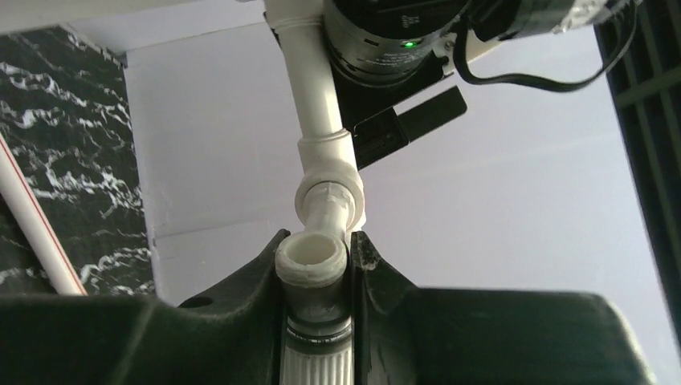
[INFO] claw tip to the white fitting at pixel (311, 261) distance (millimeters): 36
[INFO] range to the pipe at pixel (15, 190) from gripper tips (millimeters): 429
